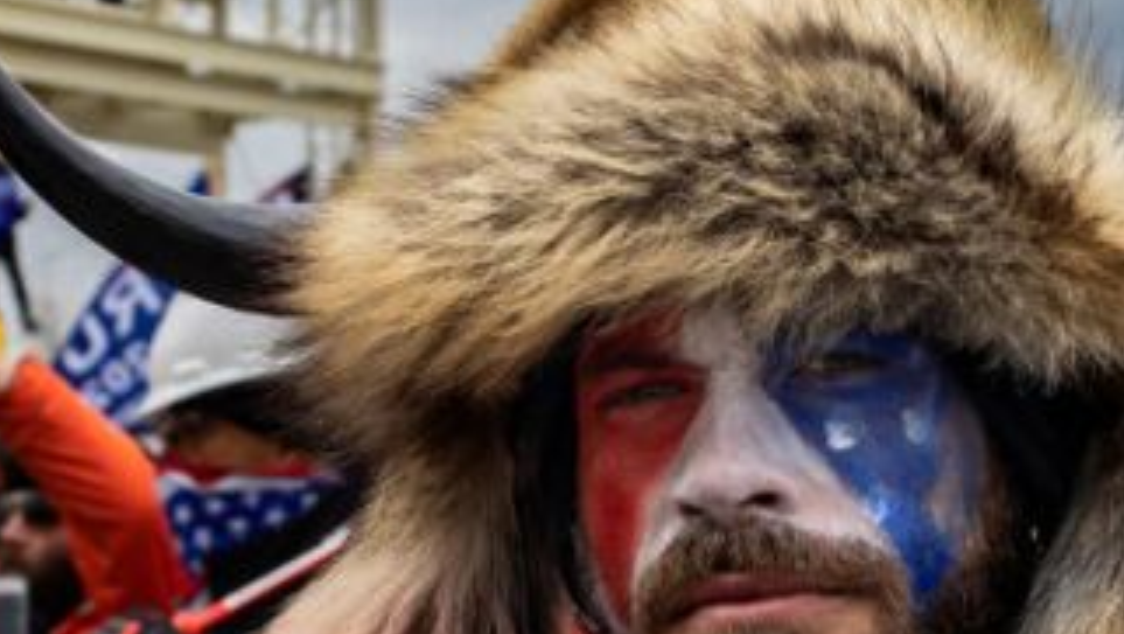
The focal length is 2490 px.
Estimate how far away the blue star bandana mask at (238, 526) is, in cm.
477.7
